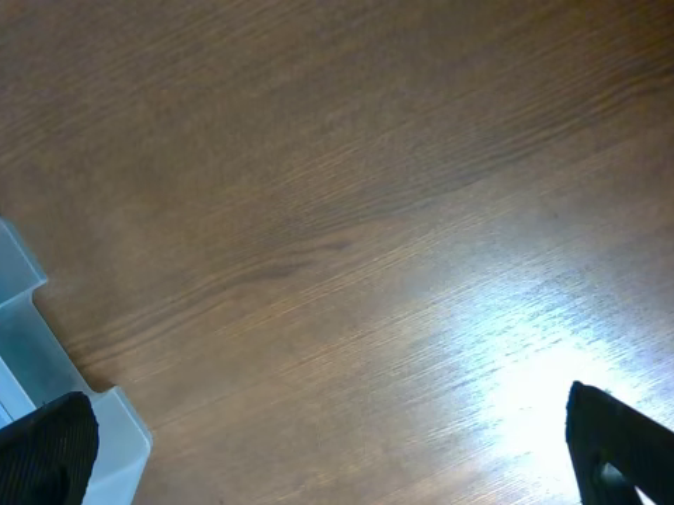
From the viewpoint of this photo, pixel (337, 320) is 37.8 centimetres away.
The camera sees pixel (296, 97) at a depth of 35.0 centimetres.
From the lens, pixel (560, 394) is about 40.4 centimetres away.
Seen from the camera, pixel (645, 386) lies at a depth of 40.8 centimetres.
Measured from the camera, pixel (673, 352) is 40.5 centimetres away.
